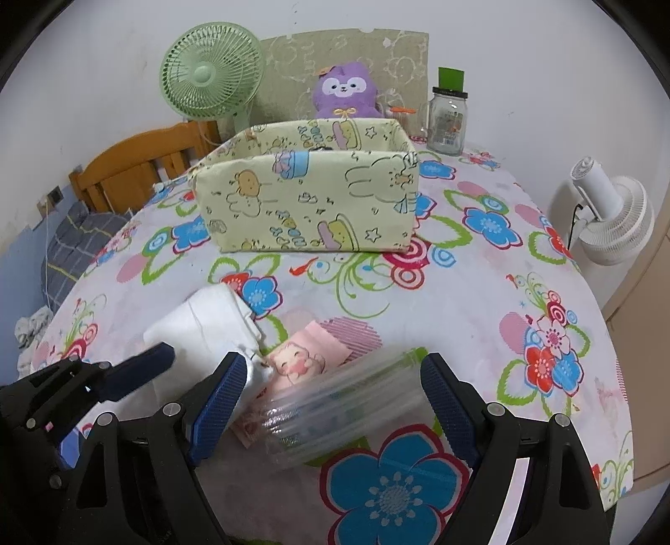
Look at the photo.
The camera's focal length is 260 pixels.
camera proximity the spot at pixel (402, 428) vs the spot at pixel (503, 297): The spot at pixel (402, 428).
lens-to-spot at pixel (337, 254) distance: 0.240 m.
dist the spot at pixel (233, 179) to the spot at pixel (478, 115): 0.607 m.
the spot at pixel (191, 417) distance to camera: 0.066 m.
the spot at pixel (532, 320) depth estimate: 0.171 m.
